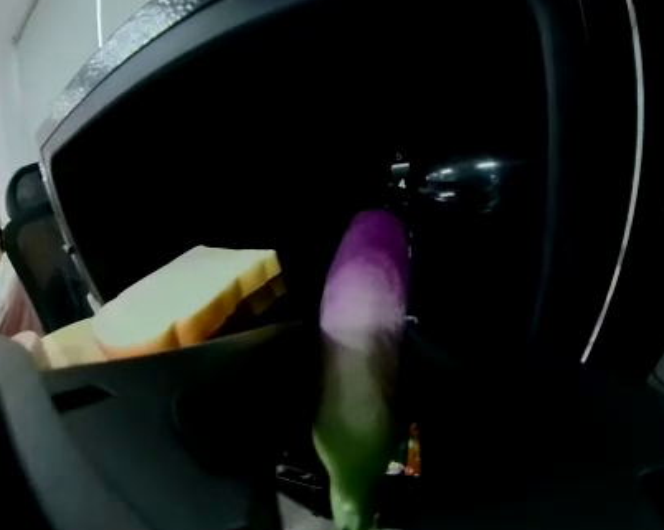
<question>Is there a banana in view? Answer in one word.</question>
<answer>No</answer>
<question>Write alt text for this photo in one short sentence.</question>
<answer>A purple and green eggplant-like object stands in front of a dark surface, with slices of bread to its left.</answer>
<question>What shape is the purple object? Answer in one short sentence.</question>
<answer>It is long and narrow with a rounded top end.</answer>
<question>Judging by depth only, is pixel column 157, row 314 nearer to the viewer than the eggplant near column 362, row 350?</question>
<answer>no</answer>
